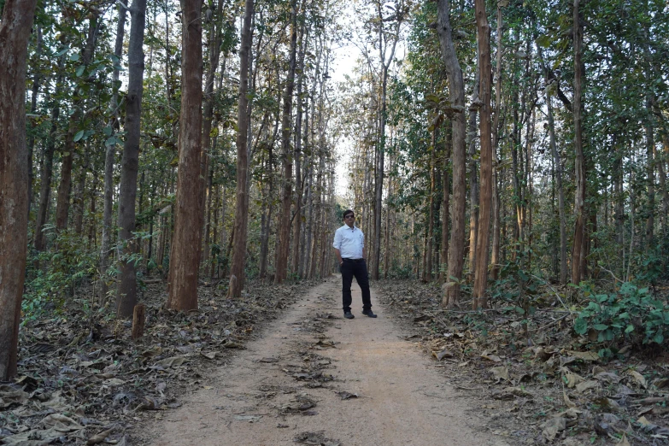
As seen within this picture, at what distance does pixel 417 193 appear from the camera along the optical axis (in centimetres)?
2075

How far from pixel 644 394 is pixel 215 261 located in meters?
17.1

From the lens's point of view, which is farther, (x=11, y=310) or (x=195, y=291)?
(x=195, y=291)

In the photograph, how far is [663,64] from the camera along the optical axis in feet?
35.2

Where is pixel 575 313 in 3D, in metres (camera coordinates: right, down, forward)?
(2.75, 1.04, 5.24)

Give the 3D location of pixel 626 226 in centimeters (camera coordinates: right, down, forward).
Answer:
(1086, 14, 1706)

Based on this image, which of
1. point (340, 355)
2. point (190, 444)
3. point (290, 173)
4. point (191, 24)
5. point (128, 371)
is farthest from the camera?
point (290, 173)

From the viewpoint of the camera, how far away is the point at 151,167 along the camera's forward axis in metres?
22.2

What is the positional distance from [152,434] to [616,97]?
1114cm

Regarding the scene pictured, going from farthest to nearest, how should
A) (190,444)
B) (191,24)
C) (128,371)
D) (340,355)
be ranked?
(191,24) → (340,355) → (128,371) → (190,444)

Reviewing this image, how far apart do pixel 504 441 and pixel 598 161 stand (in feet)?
37.0

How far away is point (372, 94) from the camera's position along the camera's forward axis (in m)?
29.1

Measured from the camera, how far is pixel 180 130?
8.14 metres

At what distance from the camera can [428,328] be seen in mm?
7973

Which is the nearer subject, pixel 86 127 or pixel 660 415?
pixel 660 415

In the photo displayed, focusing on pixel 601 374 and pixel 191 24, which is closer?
pixel 601 374

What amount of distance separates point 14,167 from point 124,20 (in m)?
8.73

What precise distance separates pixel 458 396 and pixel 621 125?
9620mm

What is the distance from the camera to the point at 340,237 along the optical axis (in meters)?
9.42

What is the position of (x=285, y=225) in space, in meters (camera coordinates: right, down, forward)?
(-2.20, 0.10, 20.77)

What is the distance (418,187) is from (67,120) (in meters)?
16.3

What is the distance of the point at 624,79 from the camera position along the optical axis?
10.8 metres

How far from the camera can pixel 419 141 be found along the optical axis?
61.3 ft
